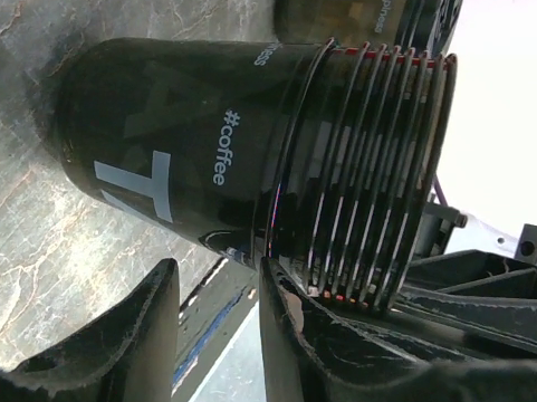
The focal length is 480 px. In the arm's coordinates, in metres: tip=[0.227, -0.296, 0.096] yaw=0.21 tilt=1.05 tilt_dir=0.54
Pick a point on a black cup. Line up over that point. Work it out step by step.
Black cup: pixel (355, 0)
Going straight down, the gripper lands at: (22, 191)
Offset right in the picture: about 0.208 m
Offset up in the picture: about 0.041 m
Picture right, in the arm's axes = (cos(yaw), sin(yaw)) = (cos(0.21), sin(0.21)) = (0.978, 0.208)
Picture up, in the arm's axes = (-sin(yaw), cos(yaw)) = (-0.208, 0.978)
Move = offset right * picture right + offset up * picture up = 0.208 * (0.978, 0.208) + 0.041 * (-0.208, 0.978) = (0.195, 0.083) m
New position = tip + move = (0.227, -0.296) + (0.195, 0.083) = (0.422, -0.213) m
Distance to move = sqrt(0.195^2 + 0.083^2) = 0.212 m
Lined up before moving (within 0.02 m)? 0.212 >= 0.02, so no
